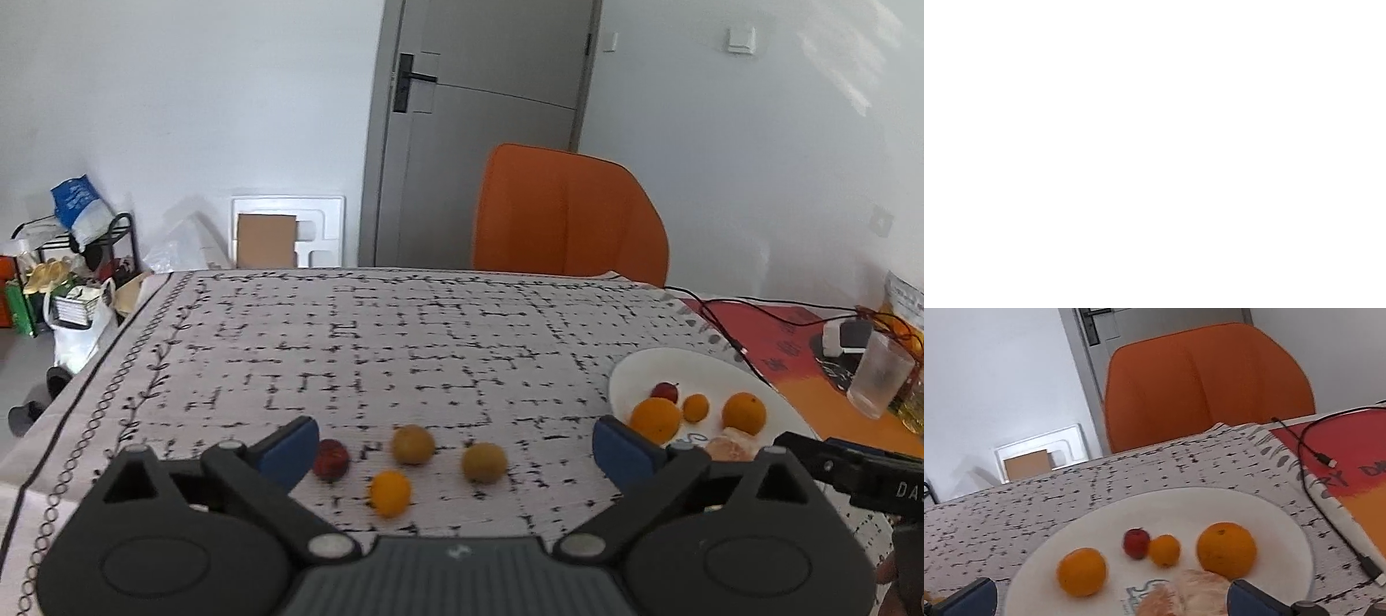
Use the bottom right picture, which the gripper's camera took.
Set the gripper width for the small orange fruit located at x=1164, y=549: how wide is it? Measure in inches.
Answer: 1.0
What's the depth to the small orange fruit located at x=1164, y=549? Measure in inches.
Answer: 10.5
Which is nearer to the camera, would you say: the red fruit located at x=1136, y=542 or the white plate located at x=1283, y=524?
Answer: white plate
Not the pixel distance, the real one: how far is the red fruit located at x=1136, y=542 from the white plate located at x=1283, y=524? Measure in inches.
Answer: 4.6
